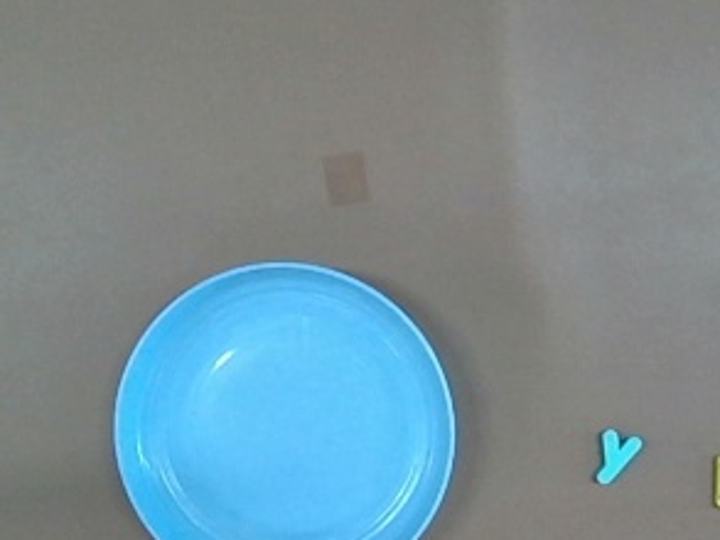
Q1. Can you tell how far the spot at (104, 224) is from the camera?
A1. ~59.4 centimeters

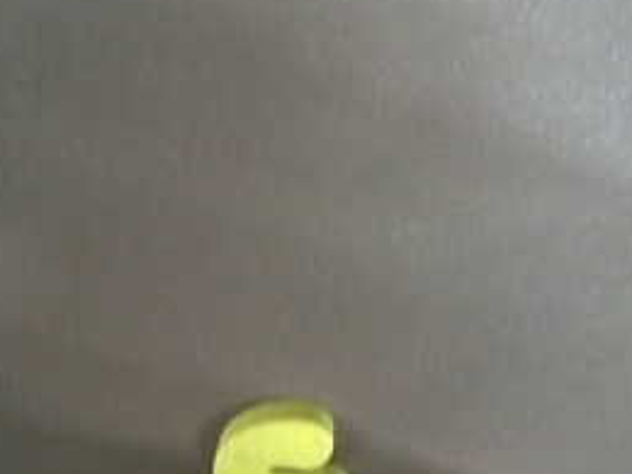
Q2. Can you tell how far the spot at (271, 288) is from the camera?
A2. ~14.3 centimeters

